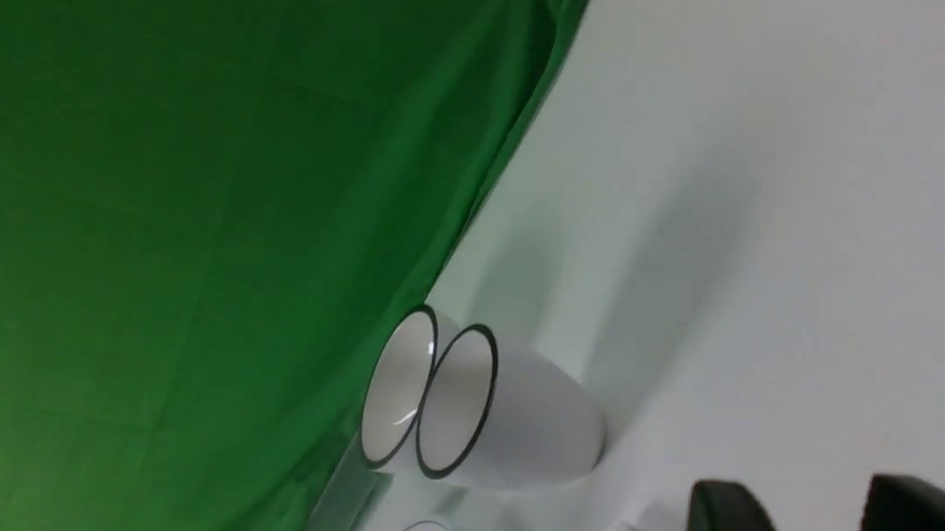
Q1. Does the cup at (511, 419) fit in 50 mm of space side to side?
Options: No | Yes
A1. No

